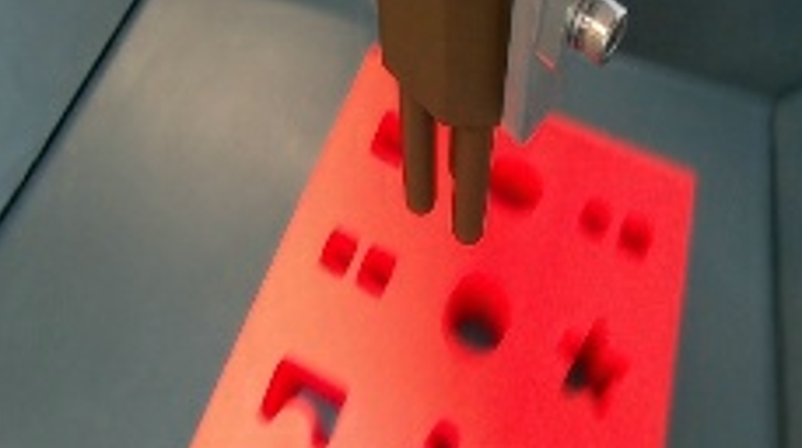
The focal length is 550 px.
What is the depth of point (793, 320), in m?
0.348
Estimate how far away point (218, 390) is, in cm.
29.3
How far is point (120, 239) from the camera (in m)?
0.384
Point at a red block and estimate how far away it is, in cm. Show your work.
Pixel: (439, 421)
Edges: (267, 274), (664, 433)
Span in the image = sqrt((664 - 267)**2 + (433 - 274)**2) = 428 px
True span ~ 22.8 cm
Distance from the camera = focal length * true span / span in the image = 550 * 22.8 / 428 = 29.3 cm
